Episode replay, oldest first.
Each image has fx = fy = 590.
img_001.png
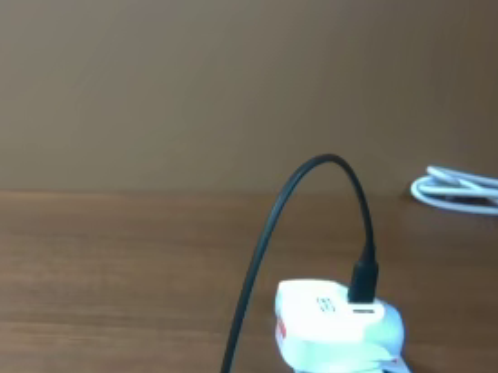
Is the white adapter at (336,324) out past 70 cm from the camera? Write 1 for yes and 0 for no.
0

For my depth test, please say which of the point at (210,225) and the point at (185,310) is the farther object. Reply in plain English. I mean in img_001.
Probably the point at (210,225).

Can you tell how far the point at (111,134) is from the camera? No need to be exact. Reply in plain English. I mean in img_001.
It's about 61 cm away.

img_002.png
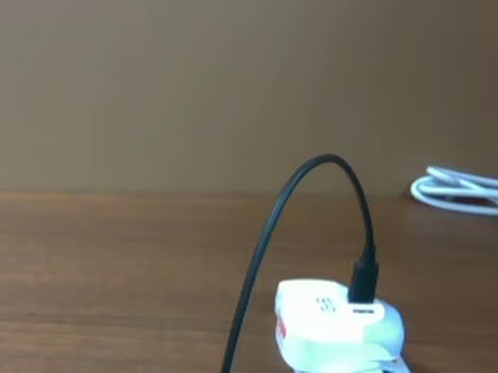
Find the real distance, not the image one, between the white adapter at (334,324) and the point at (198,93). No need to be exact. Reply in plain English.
Estimated: 32 cm.

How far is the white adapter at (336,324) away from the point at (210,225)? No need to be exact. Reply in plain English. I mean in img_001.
Close to 24 cm.

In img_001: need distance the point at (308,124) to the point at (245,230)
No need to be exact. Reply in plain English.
About 14 cm, straight-line.

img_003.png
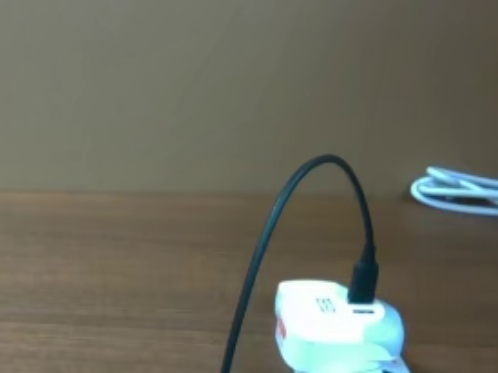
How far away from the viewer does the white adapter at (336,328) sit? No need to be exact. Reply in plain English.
That's 35 cm.

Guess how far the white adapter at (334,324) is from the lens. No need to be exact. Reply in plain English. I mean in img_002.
The camera is 36 cm from the white adapter at (334,324).

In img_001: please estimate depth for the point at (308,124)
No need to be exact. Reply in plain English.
That's 65 cm.

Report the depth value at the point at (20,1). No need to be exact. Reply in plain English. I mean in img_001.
That's 54 cm.

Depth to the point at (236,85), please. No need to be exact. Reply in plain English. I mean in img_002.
That's 61 cm.

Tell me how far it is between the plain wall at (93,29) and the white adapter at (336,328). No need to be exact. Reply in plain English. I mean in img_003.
Around 37 cm, point to point.

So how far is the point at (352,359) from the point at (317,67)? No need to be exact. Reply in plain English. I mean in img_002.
Around 35 cm.

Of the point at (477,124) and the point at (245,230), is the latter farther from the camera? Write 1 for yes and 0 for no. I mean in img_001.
0

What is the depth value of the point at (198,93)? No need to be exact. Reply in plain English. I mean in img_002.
Roughly 61 cm.

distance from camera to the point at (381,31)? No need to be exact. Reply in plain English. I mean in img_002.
I'd say 62 cm.

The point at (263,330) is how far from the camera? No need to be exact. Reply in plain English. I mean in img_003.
Somewhere near 43 cm.

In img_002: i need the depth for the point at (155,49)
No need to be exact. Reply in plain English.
About 58 cm.

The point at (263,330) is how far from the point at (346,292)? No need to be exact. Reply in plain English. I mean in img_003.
My estimate is 8 cm.

